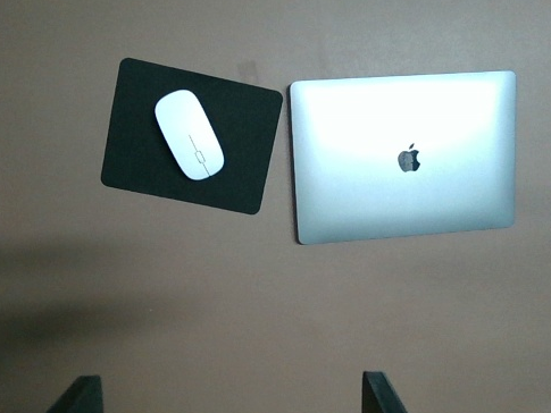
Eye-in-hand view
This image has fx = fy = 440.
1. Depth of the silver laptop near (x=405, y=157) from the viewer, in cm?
57.7 centimetres
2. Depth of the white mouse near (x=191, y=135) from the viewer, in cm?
54.0 centimetres
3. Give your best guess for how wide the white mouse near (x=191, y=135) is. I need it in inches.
2.2 inches
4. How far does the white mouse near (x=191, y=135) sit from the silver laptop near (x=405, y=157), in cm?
27.8 centimetres
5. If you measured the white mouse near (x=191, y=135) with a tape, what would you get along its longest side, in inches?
4.4 inches
